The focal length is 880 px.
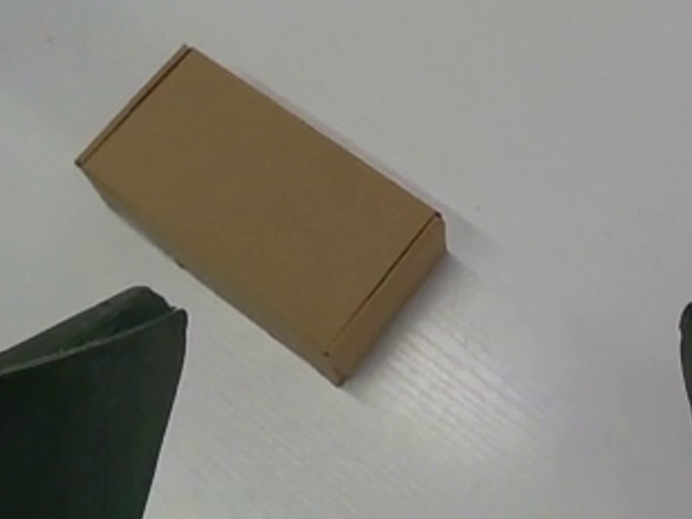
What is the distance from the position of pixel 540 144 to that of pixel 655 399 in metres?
0.16

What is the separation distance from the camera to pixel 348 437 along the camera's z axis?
47.1 centimetres

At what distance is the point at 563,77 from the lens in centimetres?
51.5

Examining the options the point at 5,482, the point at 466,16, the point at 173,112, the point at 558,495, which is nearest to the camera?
the point at 5,482

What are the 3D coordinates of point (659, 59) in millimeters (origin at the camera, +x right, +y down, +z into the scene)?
(190, -121, 509)

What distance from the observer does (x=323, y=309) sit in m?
0.44

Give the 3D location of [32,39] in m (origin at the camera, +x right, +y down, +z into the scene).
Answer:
(-0.200, -0.143, 0.580)

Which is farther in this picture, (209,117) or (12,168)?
(12,168)

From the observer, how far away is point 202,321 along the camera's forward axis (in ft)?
1.65

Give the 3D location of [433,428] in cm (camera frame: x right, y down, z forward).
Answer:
(4.7, 8.8, 46.5)

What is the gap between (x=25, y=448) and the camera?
10.0 cm

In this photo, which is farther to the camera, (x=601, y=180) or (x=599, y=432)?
(x=601, y=180)

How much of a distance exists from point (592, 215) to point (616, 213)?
0.01 meters

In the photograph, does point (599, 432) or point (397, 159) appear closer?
point (599, 432)

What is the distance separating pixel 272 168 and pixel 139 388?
0.34m

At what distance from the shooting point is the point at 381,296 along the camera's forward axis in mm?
449

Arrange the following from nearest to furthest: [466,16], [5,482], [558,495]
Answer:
[5,482] → [558,495] → [466,16]

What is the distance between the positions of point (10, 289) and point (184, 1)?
20.8 centimetres

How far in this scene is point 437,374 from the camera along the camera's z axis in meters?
0.47

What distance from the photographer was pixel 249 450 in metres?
0.48

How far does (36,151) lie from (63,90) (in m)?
0.04

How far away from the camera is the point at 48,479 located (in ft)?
0.34

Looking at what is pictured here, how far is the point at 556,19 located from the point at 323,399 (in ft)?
0.88
